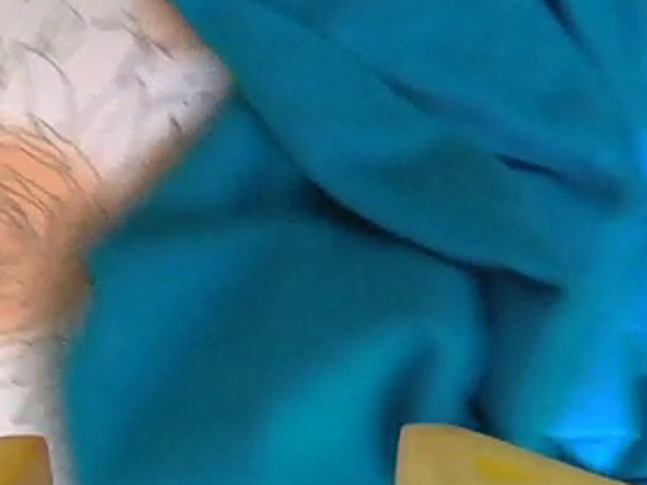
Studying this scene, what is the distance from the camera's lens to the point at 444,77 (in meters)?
0.21

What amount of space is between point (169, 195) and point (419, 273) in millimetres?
56

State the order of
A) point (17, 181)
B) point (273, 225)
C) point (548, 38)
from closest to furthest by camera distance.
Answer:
point (17, 181) → point (273, 225) → point (548, 38)

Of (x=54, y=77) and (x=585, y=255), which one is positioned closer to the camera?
(x=54, y=77)

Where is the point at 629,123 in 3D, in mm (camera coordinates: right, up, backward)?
(77, 31, -238)

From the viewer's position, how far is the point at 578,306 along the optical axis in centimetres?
22.2

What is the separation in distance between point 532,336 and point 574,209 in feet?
0.11

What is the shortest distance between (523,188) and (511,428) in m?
0.06

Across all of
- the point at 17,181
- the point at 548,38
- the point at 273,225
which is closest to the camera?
the point at 17,181

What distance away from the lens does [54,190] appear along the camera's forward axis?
6.60 inches

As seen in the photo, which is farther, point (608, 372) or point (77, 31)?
point (608, 372)

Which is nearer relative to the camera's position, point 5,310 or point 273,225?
point 5,310

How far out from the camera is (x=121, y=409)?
0.17 metres

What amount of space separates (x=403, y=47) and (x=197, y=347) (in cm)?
8.1

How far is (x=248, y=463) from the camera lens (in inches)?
6.77

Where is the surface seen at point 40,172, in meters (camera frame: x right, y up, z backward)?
(-0.054, 0.013, -0.166)

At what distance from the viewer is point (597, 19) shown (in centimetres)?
22.9

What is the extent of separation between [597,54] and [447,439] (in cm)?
16.4

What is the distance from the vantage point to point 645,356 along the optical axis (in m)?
0.25

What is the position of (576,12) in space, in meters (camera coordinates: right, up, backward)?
(0.062, 0.057, -0.225)

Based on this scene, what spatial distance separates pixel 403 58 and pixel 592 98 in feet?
0.18

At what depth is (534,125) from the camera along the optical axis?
21.9cm

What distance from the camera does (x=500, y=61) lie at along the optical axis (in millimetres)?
213
